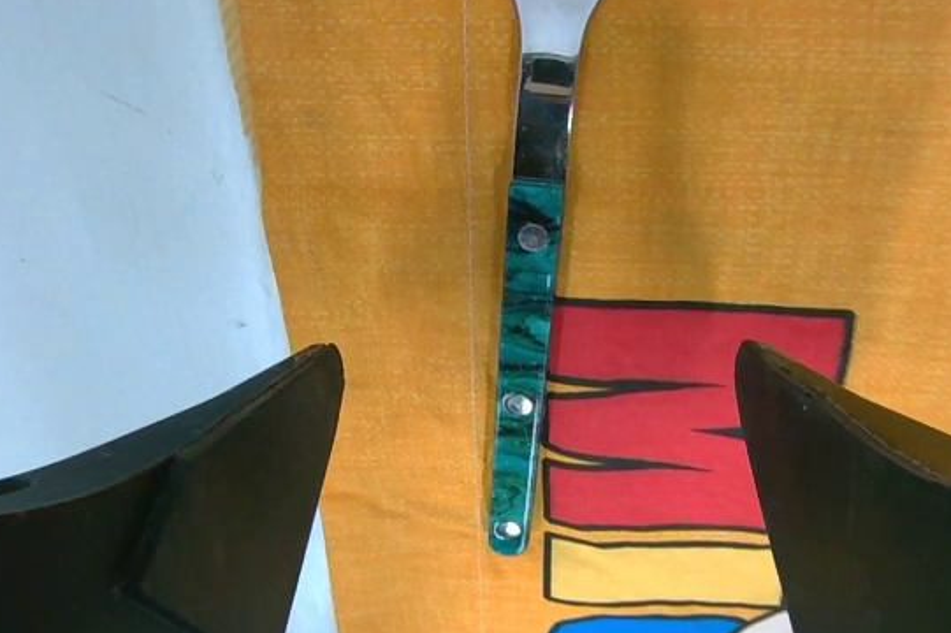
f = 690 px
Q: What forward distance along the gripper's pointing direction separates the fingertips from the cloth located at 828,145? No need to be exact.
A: roughly 0.03 meters
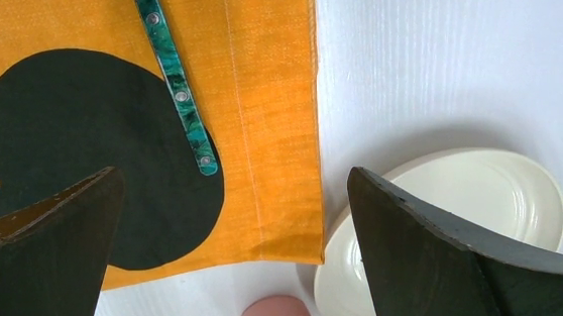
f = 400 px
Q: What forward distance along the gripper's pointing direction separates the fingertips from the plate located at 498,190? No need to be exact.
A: roughly 0.07 meters
